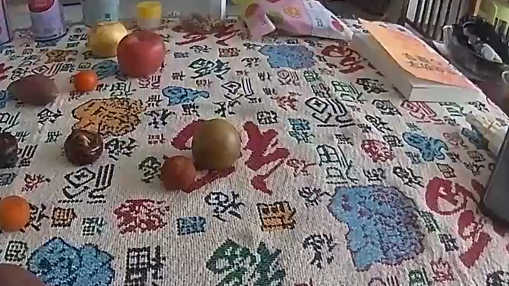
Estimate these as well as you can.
Operator: If the arm swaps the places of the small orange seen at (x=12, y=209) and the brown round fruit seen at (x=217, y=139), which way does the small orange seen at (x=12, y=209) travel in the image, left or right?
Robot: Right
Operator: If you cut the photo vertically between the small orange seen at (x=12, y=209) and the brown round fruit seen at (x=217, y=139), would the brown round fruit seen at (x=217, y=139) be on the left-hand piece?
Robot: No
